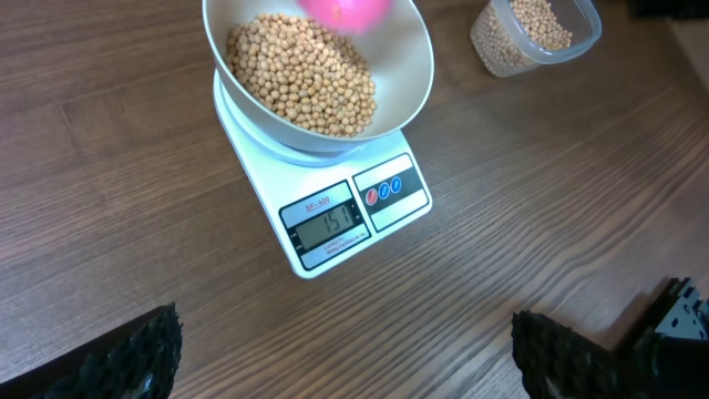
the spot at <240, 105> vs the spot at <432, 299> nearer: the spot at <240, 105>
camera depth of the spot at <376, 78>: 324 mm
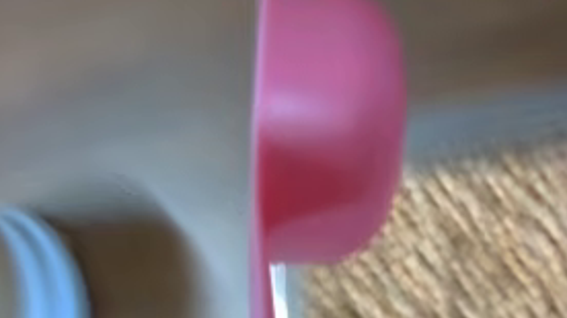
the spot at <97, 85> vs the spot at <216, 204> nearer: the spot at <216, 204>
camera depth of the spot at <469, 294>: 247 mm
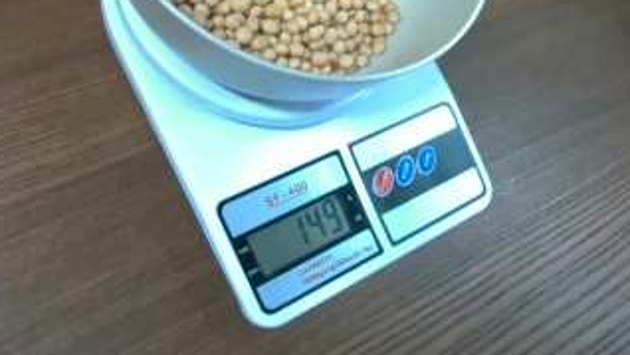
the spot at <327, 88> vs the spot at <462, 58> nearer: the spot at <327, 88>
camera depth of the spot at <434, 173>: 333 mm
